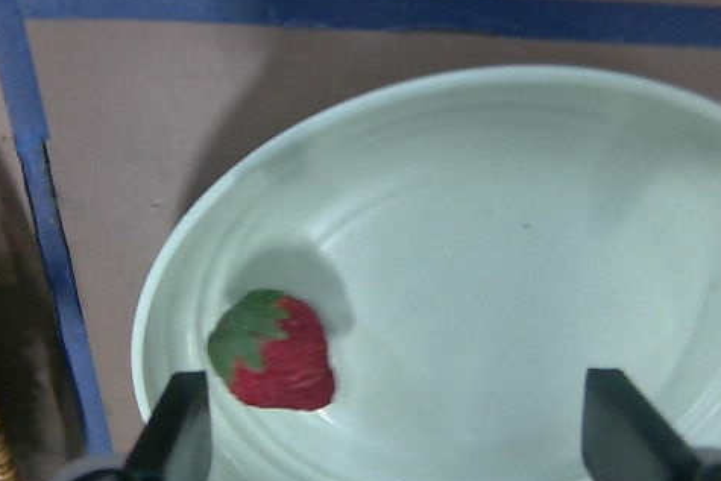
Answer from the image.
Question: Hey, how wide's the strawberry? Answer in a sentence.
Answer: The estimated width of the strawberry is 3.4 cm.

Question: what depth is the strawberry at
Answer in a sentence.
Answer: The distance between the lens and the strawberry is 19.6 cm.

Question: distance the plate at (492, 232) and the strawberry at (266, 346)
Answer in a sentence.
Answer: The distance from the plate at (492, 232) to the strawberry at (266, 346) is 6.9 cm.

